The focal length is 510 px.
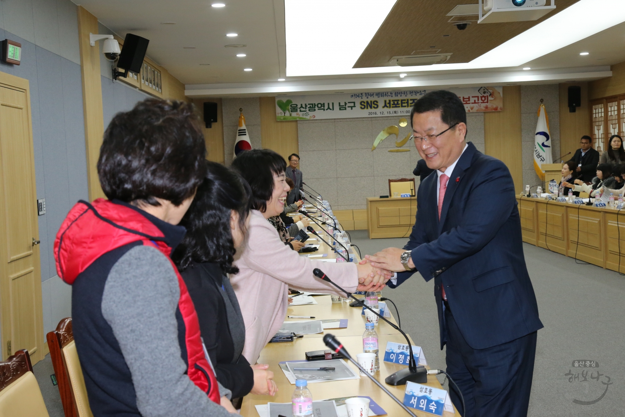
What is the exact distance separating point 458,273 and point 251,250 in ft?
2.49

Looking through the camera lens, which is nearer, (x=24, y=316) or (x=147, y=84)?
(x=24, y=316)

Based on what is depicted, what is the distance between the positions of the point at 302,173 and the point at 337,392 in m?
9.28

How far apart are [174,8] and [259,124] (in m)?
6.05

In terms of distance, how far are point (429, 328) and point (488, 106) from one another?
8195mm

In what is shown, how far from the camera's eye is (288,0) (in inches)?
253

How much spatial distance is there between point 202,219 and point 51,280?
3851mm

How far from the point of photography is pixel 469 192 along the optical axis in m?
1.90

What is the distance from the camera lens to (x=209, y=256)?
1179mm

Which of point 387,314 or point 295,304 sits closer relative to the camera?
point 387,314

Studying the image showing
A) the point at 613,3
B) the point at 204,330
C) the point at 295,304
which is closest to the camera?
the point at 204,330

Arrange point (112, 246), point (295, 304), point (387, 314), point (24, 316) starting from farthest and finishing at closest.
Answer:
point (24, 316), point (295, 304), point (387, 314), point (112, 246)

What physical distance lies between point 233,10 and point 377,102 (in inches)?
241

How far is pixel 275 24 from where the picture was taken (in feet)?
20.1

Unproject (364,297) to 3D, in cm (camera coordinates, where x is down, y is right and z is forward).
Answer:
(48, 28, 277)

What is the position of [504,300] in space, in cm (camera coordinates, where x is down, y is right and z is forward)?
(32, 66, 176)

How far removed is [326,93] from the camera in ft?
36.4

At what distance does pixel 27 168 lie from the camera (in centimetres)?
397

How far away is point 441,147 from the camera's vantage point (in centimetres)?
194

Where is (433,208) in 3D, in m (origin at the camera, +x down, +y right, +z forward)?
(0.00, 0.50, 2.13)

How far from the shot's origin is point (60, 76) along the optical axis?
184 inches

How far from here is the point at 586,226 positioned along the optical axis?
6.58 meters

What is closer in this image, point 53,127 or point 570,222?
point 53,127
